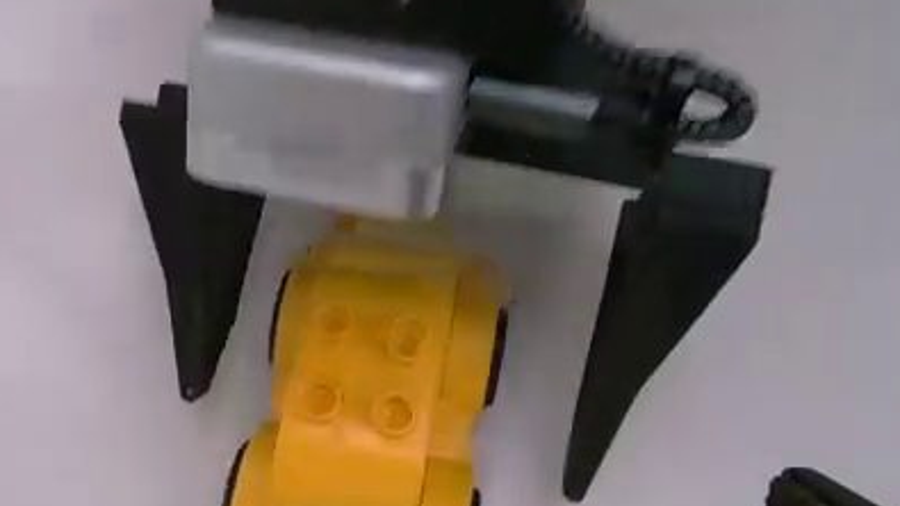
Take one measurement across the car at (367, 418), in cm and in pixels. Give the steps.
True span ≈ 4.9 cm
Edges: (271, 394), (472, 446)
Apparent span = √((472 - 271)² + (446 - 394)²) = 208 px
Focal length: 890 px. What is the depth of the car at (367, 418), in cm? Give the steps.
Depth = focal length × true span / apparent span = 890 × 4.9 / 208 = 21.0 cm
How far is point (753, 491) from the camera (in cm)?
23.3
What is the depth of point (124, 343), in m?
0.260
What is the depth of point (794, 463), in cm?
23.5
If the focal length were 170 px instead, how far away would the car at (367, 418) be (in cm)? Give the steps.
Depth = focal length × true span / apparent span = 170 × 4.9 / 208 = 4.0 cm
